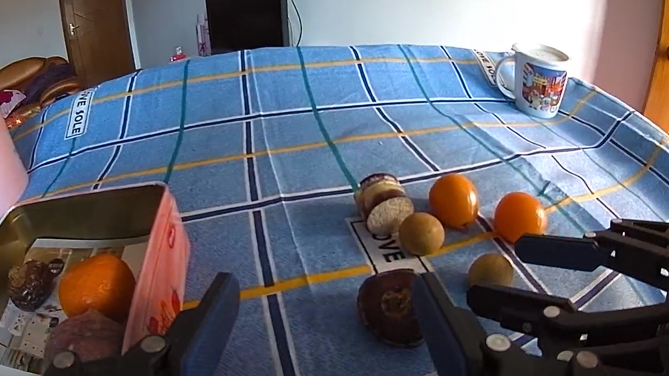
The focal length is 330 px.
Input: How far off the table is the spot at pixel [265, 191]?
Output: 0.0 in
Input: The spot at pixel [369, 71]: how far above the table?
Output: 1.2 in
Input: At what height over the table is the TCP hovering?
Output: 1.6 in
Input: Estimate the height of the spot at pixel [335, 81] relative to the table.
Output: 0.9 in
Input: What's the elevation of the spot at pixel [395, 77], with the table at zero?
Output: 0.9 in
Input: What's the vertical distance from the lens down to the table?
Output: 5.7 in
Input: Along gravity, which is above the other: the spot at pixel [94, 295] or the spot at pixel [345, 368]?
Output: the spot at pixel [94, 295]
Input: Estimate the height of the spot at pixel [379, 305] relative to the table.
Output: 0.7 in
